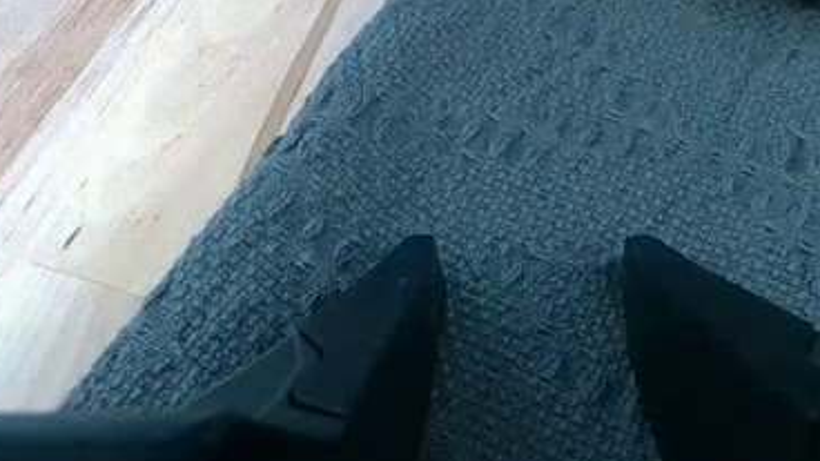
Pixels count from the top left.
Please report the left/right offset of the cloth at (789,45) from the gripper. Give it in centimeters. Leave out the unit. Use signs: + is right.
+4.6
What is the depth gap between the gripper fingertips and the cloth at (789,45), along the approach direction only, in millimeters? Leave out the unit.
29
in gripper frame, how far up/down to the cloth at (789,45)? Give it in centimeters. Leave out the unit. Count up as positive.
+3.0
